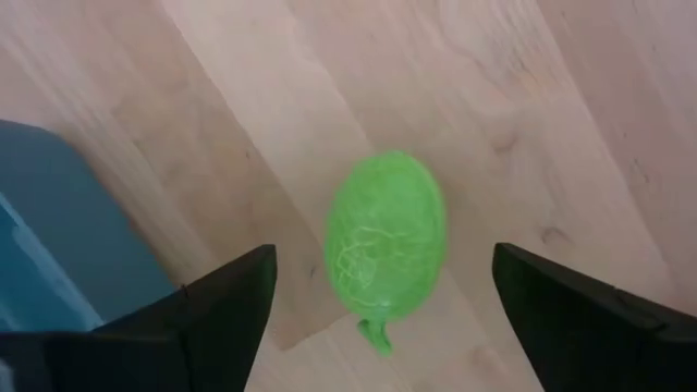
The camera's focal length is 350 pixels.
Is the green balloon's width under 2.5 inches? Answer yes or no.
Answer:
yes
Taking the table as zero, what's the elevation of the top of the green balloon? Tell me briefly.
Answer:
The top of the green balloon is 1.9 inches above the table.
